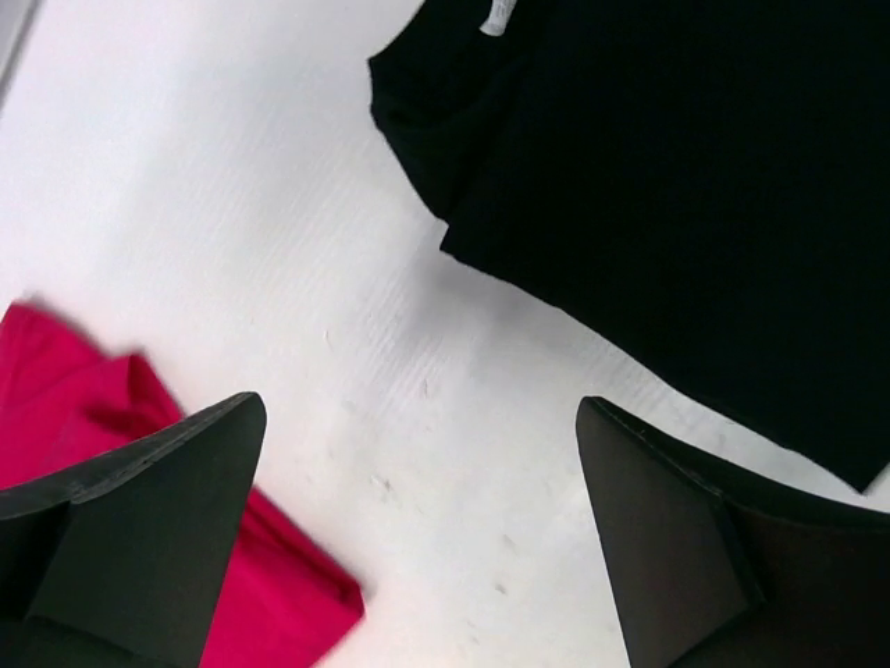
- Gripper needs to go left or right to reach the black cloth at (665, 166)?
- right
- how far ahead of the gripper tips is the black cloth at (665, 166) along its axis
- 11.0 cm
